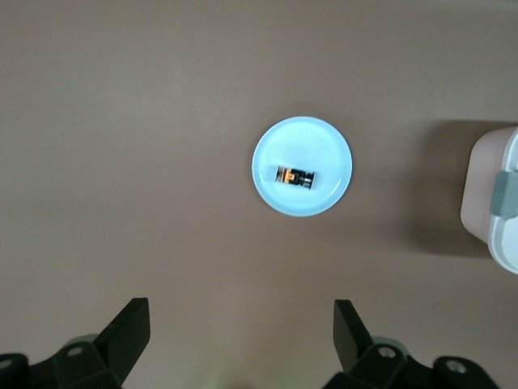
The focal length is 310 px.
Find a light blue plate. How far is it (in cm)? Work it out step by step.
Pixel: (304, 143)
Edge pixels: (252, 166), (351, 166)
Size in the image = 351 - 252 = 99 px
Actual size ~ 18.7 cm
Depth = focal length * actual size / size in the image = 310 * 18.7 / 99 = 58.6 cm
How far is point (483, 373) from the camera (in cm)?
9.3
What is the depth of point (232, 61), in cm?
58.2
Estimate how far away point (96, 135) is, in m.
0.631
